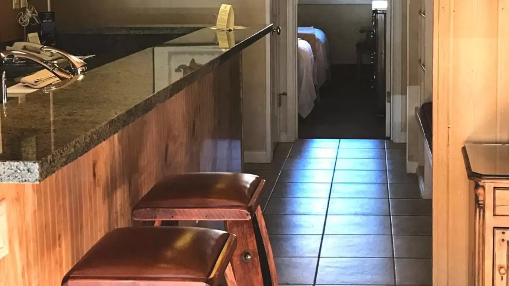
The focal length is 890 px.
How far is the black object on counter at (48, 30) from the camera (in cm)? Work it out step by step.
Opposite edges: (46, 11), (48, 45)
Physical size ≈ 19.0 cm
Apparent size = √((48 − 46)² + (45 − 11)²) = 34 px
Distance from the camera = focal length × physical size ÷ apparent size = 890 × 19.0 ÷ 34 = 497.4 cm
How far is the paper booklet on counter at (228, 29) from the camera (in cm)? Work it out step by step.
Opposite edges: (223, 4), (226, 49)
Physical size ≈ 23.2 cm
Apparent size = √((226 − 223)² + (49 − 4)²) = 45 px
Distance from the camera = focal length × physical size ÷ apparent size = 890 × 23.2 ÷ 45 = 458.8 cm
